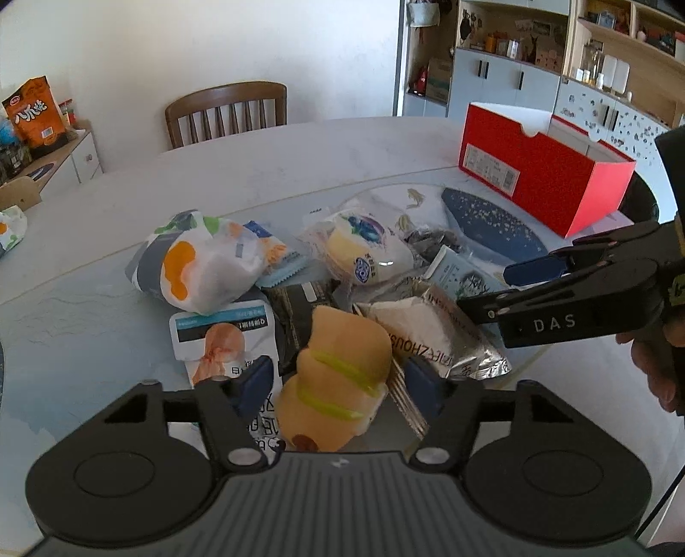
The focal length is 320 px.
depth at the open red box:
32.0cm
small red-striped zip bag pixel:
No small red-striped zip bag in view
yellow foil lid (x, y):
Not found
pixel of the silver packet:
436,338
